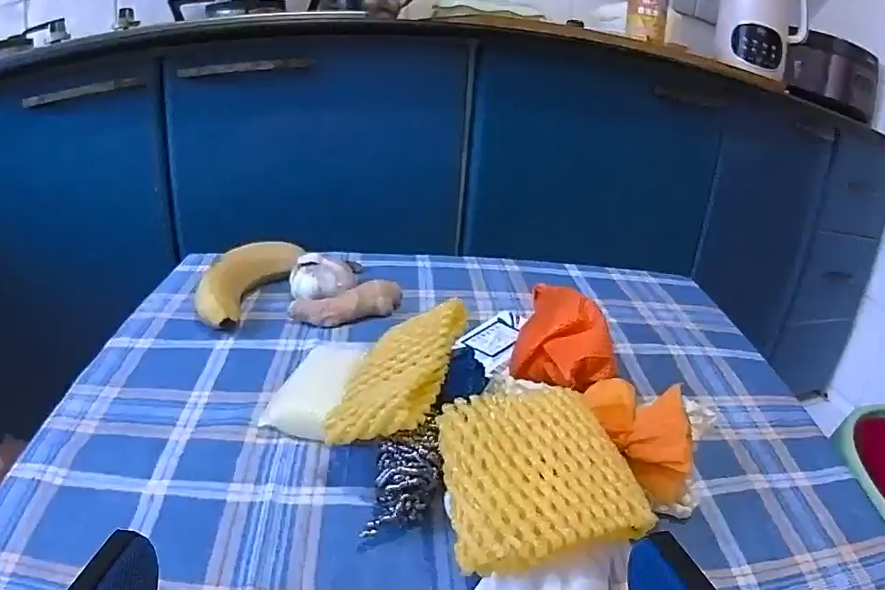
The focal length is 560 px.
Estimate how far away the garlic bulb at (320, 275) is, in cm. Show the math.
Physical size ≈ 5.6 cm
Endpoints: (289, 275), (357, 275)
Size in pixels = 357 - 289 = 68 px
Distance = focal length × physical size / size in pixels = 560 × 5.6 / 68 = 46.1 cm
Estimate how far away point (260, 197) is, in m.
0.658
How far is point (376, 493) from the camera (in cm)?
26.6
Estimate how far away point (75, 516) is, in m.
0.257
